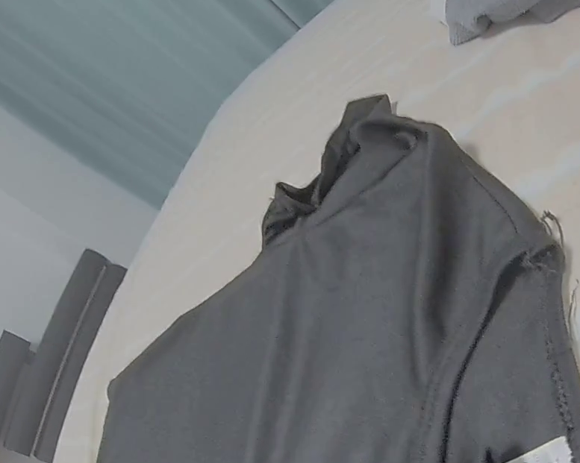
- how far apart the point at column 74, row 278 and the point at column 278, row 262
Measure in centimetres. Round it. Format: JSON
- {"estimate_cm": 237}
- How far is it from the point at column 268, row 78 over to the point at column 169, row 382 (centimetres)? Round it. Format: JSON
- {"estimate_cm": 84}
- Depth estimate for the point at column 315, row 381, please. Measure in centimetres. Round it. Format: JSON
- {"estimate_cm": 19}
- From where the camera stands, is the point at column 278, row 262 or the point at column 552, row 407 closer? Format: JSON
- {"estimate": "point at column 552, row 407"}
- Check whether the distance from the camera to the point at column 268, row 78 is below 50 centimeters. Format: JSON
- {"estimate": false}
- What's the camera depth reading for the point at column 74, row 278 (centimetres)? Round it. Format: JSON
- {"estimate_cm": 227}
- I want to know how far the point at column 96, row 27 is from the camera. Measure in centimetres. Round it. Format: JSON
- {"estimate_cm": 179}
